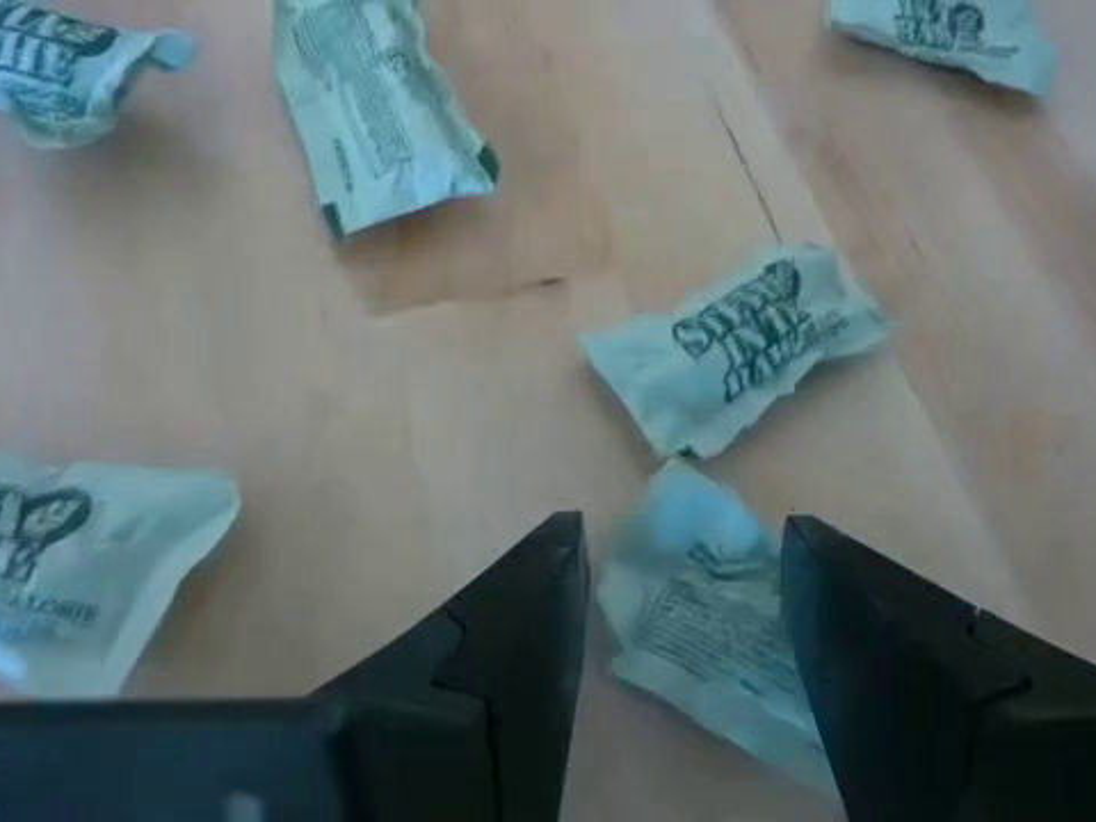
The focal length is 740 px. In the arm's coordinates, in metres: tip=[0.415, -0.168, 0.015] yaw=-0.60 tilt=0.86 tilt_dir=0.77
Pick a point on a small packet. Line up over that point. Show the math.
Small packet: at (699, 366)
Going straight down, the gripper lands at: (686, 546)
Error right in the image ≈ 0.001 m
Error up in the image ≈ 0.026 m
Image right, in the arm's axes = (cos(yaw), sin(yaw)) = (cos(-0.60), sin(-0.60)) = (0.825, -0.565)
Image up, in the arm's axes = (-sin(yaw), cos(yaw)) = (0.565, 0.825)
Move = error right × image right + error up × image up = 0.001 × (0.825, -0.565) + 0.026 × (0.565, 0.825) = (0.016, 0.021) m
New position = tip + move = (0.415, -0.168) + (0.016, 0.021) = (0.431, -0.147) m
Length of the move = √(0.016² + 0.021²) = 0.026 m
Already lined up (within 0.02 m)? 0.026 ≥ 0.02, so no
